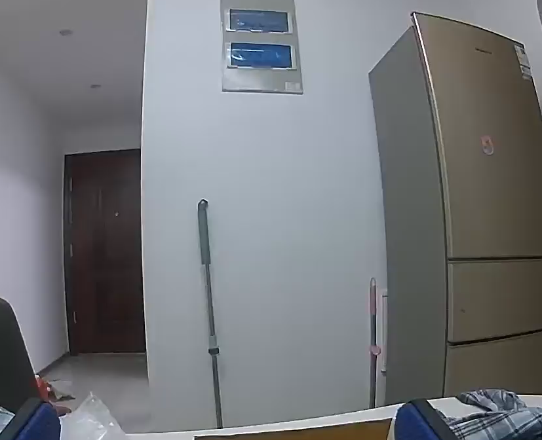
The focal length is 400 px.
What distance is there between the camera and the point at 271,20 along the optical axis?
1.62 metres

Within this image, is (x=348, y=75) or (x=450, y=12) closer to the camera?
(x=348, y=75)

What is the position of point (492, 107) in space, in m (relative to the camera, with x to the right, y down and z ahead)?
(0.744, -0.401, 1.175)

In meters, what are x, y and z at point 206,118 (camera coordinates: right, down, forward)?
(-0.243, -0.404, 1.534)

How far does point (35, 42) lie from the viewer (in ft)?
7.08

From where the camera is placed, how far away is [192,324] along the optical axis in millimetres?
1423

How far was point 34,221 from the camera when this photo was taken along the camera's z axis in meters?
3.13

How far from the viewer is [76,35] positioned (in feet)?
7.21

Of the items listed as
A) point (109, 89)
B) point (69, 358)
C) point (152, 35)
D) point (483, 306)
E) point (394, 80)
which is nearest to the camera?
point (483, 306)

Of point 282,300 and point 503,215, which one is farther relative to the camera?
point 282,300

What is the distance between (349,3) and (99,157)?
319.9 centimetres

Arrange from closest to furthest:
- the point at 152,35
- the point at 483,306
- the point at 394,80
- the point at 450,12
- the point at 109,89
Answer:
the point at 483,306 → the point at 394,80 → the point at 152,35 → the point at 450,12 → the point at 109,89

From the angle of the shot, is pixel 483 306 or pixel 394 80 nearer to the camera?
pixel 483 306

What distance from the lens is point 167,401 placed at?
1.36 meters

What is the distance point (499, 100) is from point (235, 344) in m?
1.30

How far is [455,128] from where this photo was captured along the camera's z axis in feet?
3.75

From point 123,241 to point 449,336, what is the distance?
350.9 centimetres

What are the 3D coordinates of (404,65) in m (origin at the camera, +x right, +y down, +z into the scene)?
(0.476, -0.558, 1.309)

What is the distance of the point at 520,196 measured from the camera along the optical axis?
1.16m

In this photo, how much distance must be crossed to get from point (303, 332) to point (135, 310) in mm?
2840

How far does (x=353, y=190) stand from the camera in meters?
1.59

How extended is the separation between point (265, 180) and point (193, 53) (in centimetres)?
61.7

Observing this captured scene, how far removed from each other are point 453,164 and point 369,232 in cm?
53.2
